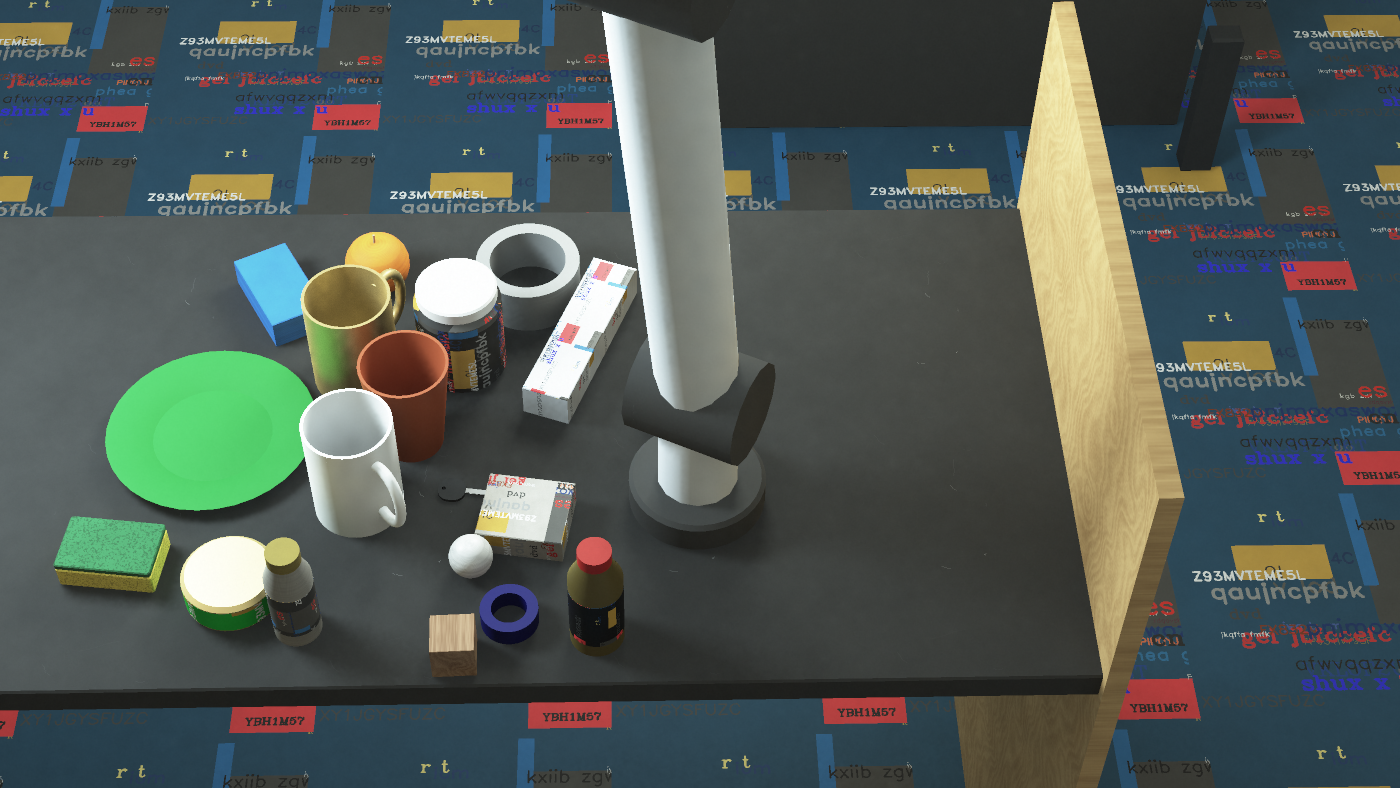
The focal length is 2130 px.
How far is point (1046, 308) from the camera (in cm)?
210.7
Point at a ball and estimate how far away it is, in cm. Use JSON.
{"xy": [470, 556], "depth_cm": 189.6}
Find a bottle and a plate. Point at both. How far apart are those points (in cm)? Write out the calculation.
Bottle: at (595, 599), depth ≈ 180.6 cm
Plate: at (208, 430), depth ≈ 202.8 cm
Offset in the image plane ≈ 40.5 cm
Depth offset = 202.8 - 180.6 = 22.2 cm
Straight-line distance = √(offset in the image plane² + depth offset²) = √(40.5² + 22.2²) = 46.2 cm
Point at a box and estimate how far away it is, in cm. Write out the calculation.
Pixel: (527, 516)
Edge pixels: (480, 511), (570, 522)
Size in pixels = √((570 - 480)² + (522 - 511)²) = 91 px
True size ≈ 8.3 cm
Distance from the camera = focal length × true size / size in pixels = 2130 × 8.3 / 91 = 194.3 cm
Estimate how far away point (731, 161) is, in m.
3.42
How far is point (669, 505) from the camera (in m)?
1.94
